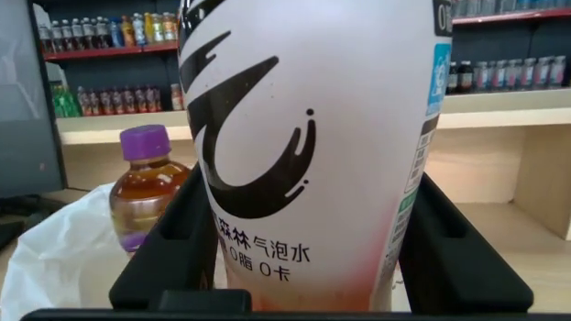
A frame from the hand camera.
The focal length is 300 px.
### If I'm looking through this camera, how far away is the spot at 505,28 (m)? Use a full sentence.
From the viewpoint of this photo, the spot at 505,28 is 1.602 m away.

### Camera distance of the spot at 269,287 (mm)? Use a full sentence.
From the lens, the spot at 269,287 is about 80 mm away.

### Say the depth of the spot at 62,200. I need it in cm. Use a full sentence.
The spot at 62,200 has a depth from the camera of 55.3 cm.

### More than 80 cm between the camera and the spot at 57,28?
Yes.

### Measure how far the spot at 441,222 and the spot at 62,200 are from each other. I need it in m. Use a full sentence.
Between the spot at 441,222 and the spot at 62,200, the distance is 0.655 m.

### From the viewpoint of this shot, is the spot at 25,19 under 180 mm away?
No.

